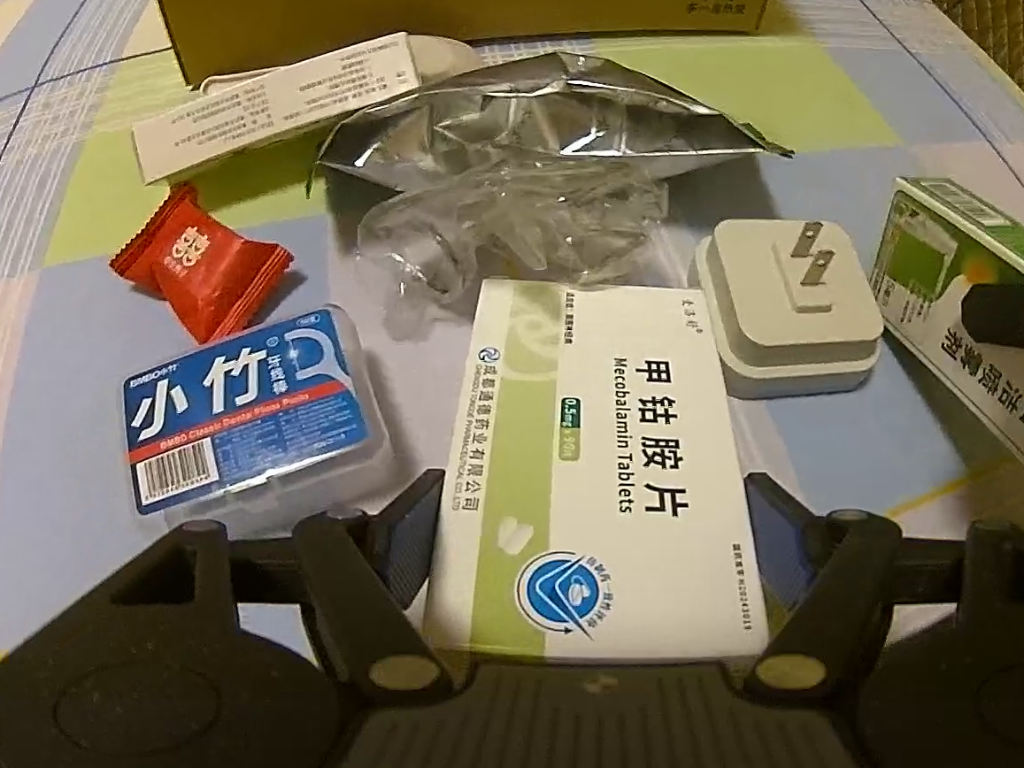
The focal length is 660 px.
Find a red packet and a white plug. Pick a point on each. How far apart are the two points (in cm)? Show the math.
Red packet: at (212, 274), depth ≈ 21.1 cm
White plug: at (797, 322), depth ≈ 21.3 cm
Gap in the image plane ≈ 20.7 cm
Depth gap = 21.3 - 21.1 = 0.2 cm
Distance = √(gap in the image plane² + depth gap²) = √(20.7² + 0.2²) = 20.7 cm
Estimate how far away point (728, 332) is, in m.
0.219
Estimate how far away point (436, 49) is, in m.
0.291
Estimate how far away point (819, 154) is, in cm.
31.2
